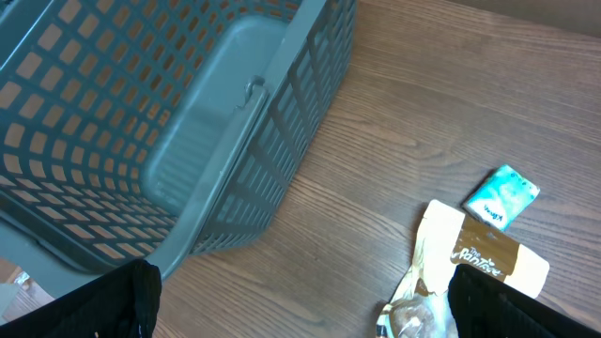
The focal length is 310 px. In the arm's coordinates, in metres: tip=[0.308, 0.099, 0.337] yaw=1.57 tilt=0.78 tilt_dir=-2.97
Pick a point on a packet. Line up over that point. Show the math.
Packet: pixel (457, 240)
Going straight down, the gripper lands at: (340, 269)
Gap right in the image ≈ 0.139 m
Gap up in the image ≈ 0.034 m
Image right, in the arm's axes = (cos(yaw), sin(yaw)) = (cos(1.57), sin(1.57)) = (0.001, 1.000)
Image up, in the arm's axes = (-sin(yaw), cos(yaw)) = (-1.000, 0.001)
Move = gap right · image right + gap up · image up = 0.139 · (0.001, 1.000) + 0.034 · (-1.000, 0.001) = (-0.034, 0.139) m
New position = tip + move = (0.308, 0.099) + (-0.034, 0.139) = (0.274, 0.238) m
Length of the move = √((-0.034)² + 0.139²) = 0.143 m
Lined up already (within 0.02 m)? 0.143 ≥ 0.02, so no
